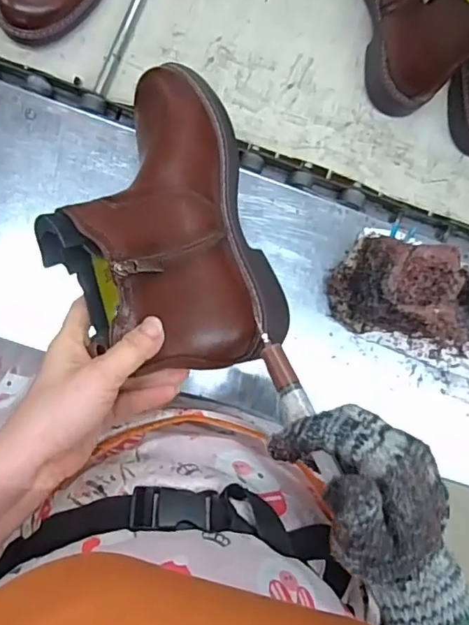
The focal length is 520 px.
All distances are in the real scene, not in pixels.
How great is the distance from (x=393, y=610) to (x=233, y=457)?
0.472 ft

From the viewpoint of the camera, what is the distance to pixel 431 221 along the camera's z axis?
1.918ft

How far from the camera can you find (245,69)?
552 millimetres

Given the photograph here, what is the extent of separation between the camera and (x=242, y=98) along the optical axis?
1.800ft

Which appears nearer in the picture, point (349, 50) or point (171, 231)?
point (171, 231)

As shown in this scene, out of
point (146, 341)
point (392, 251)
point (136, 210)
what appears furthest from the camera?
point (392, 251)

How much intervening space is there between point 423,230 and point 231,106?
0.26m

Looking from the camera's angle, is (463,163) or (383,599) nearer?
(383,599)

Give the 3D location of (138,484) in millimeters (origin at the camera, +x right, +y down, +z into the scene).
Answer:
(-66, 117, 358)

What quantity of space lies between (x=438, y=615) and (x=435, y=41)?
0.46 metres

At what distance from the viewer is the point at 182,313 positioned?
35.6 cm

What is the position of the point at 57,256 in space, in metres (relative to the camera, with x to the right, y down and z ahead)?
(-0.117, -0.037, 0.341)

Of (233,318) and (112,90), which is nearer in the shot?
(233,318)

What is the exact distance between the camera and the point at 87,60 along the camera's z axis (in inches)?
20.80

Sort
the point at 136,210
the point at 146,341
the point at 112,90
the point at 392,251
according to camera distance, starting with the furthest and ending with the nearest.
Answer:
the point at 112,90 → the point at 392,251 → the point at 136,210 → the point at 146,341

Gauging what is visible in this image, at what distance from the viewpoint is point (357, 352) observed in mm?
525

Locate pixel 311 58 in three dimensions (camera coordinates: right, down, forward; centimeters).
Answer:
(8.2, -27.4, 56.0)

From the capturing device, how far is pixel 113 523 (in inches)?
13.42

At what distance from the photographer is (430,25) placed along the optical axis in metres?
0.48

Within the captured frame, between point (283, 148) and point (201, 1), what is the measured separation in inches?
7.01

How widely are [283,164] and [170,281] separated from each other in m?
0.26

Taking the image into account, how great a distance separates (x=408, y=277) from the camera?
46.2 centimetres

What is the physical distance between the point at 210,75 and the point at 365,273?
0.879 ft
